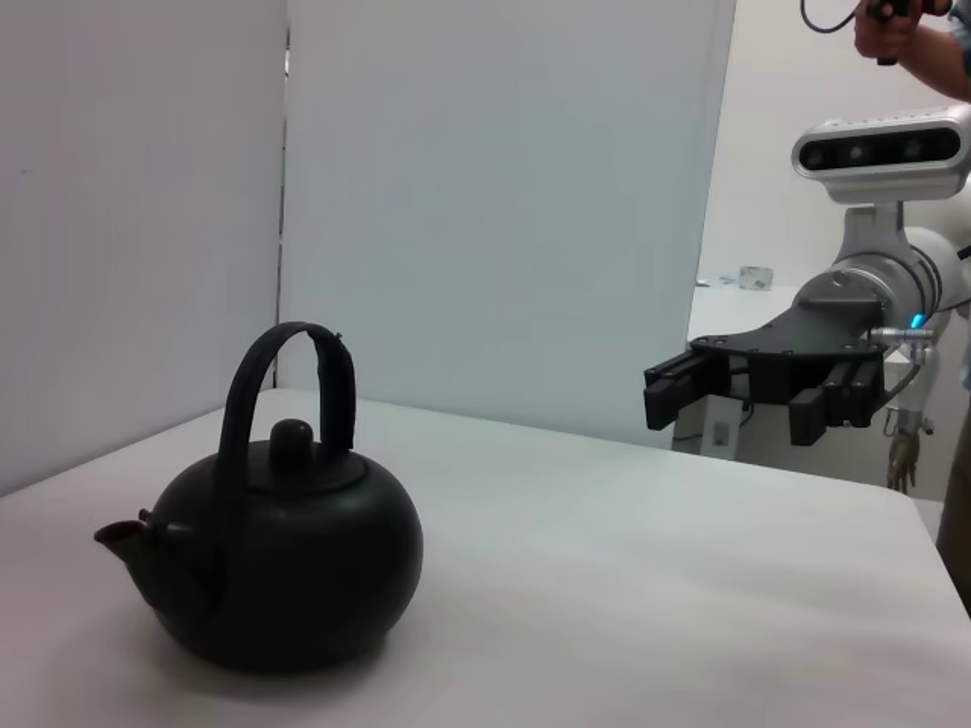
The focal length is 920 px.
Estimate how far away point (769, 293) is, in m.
2.526
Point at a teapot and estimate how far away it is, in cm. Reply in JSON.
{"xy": [275, 560], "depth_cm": 40.1}
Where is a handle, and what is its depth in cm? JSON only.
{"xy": [336, 364], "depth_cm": 46.6}
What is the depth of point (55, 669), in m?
0.417
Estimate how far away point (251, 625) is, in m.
0.402
